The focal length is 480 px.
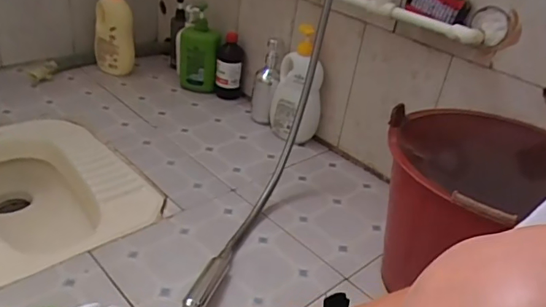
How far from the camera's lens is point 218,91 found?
128.5 centimetres

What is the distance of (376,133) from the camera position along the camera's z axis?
105.3 centimetres

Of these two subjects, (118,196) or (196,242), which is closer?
(196,242)

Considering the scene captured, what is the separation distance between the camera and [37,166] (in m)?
1.057

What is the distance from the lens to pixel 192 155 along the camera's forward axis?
1053 mm

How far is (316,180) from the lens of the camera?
1028mm

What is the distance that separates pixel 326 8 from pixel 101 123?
0.578 metres

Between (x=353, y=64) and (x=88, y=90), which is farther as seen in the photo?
(x=88, y=90)

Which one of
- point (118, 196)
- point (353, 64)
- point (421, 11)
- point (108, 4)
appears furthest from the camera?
point (108, 4)

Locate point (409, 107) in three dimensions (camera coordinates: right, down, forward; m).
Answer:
(0.280, -0.094, 0.983)

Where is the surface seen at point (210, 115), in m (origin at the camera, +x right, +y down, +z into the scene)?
(-0.156, -0.096, 1.202)

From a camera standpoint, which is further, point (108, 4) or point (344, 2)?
point (108, 4)

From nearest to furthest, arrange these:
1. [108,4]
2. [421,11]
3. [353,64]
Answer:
1. [421,11]
2. [353,64]
3. [108,4]

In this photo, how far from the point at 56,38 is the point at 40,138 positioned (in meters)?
0.446

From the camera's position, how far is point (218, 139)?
43.63 inches

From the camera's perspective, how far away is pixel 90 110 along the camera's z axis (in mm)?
1155

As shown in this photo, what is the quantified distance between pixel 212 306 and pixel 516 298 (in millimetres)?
582

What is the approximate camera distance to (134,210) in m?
0.898

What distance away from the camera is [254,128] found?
1.169m

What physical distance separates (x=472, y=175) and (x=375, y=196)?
19.2 centimetres

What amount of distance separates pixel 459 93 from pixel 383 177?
26.3 centimetres

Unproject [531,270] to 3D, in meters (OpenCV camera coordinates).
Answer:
(0.104, 0.047, 0.193)

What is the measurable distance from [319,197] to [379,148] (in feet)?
0.597
